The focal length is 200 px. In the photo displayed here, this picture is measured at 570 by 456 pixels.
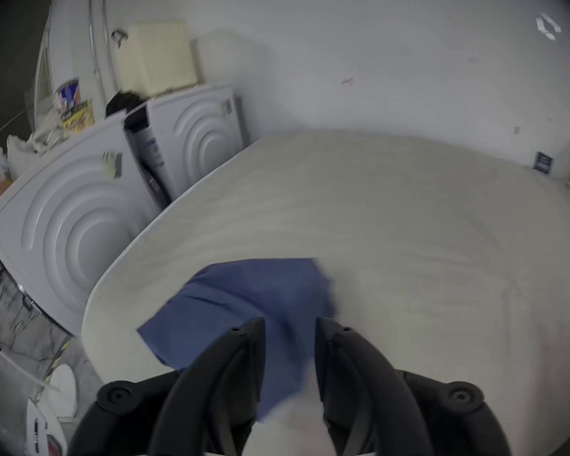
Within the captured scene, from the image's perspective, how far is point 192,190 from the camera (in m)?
0.592

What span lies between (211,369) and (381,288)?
0.871 feet

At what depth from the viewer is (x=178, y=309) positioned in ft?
0.773

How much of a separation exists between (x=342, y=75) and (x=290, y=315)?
1.065m

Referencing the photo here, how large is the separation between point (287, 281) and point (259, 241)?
0.481 feet

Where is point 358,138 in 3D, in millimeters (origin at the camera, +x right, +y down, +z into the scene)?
(297, -362, 729)

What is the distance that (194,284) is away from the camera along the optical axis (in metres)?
0.265

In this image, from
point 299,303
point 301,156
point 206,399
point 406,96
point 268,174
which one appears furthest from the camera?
point 406,96

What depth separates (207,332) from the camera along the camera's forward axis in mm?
215

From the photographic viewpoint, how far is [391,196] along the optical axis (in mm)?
411

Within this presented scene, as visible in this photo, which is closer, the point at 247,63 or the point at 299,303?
the point at 299,303

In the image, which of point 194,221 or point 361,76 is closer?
point 194,221

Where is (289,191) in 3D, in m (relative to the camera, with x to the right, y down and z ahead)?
(0.012, -0.089, 0.485)

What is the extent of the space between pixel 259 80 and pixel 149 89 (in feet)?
1.984

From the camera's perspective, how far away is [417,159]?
54.4 centimetres

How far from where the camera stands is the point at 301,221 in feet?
1.307

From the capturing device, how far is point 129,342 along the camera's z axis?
240 millimetres

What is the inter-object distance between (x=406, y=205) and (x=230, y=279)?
376mm

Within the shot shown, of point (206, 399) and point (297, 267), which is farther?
point (297, 267)

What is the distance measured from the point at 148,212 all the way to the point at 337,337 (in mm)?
769

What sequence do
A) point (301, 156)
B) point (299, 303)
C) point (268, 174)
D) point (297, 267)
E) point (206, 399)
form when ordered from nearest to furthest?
point (206, 399), point (299, 303), point (297, 267), point (268, 174), point (301, 156)

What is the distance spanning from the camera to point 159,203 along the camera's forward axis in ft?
2.247

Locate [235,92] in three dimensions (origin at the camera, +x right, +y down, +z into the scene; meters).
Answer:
(-0.306, -0.846, 1.048)
